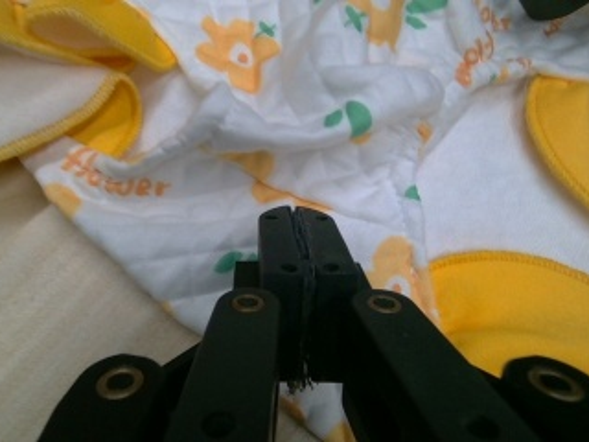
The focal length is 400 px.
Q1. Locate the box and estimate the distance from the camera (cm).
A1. I can't find the box in this picture.

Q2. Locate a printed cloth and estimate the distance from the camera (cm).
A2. [284, 118], 10.1 cm

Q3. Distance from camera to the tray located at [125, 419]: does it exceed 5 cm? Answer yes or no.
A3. I don't see any tray in this image.

